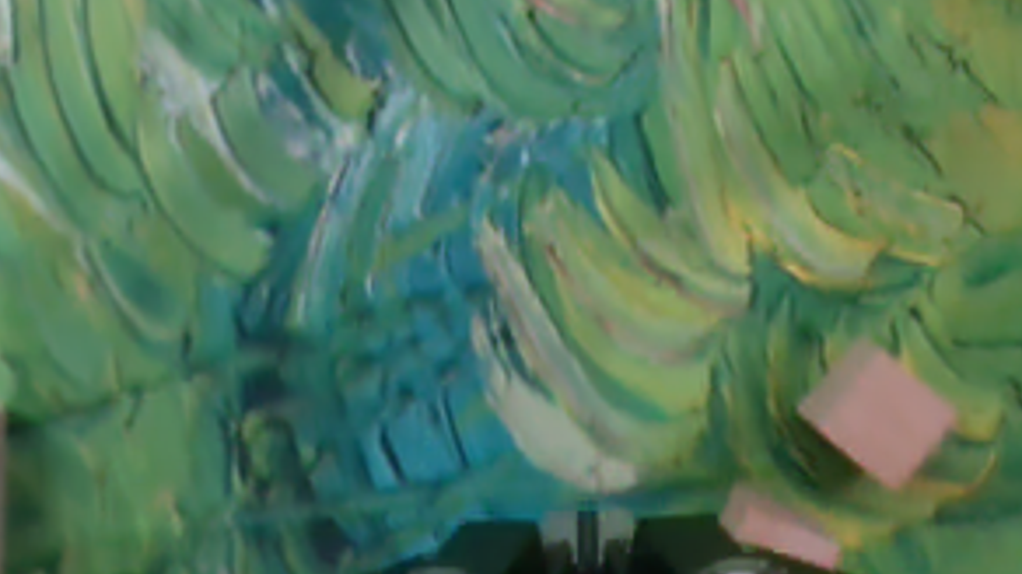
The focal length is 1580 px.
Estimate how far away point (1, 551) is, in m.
0.30
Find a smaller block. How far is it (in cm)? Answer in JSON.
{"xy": [873, 411], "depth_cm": 30.4}
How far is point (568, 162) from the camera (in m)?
0.32
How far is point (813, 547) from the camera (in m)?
0.30
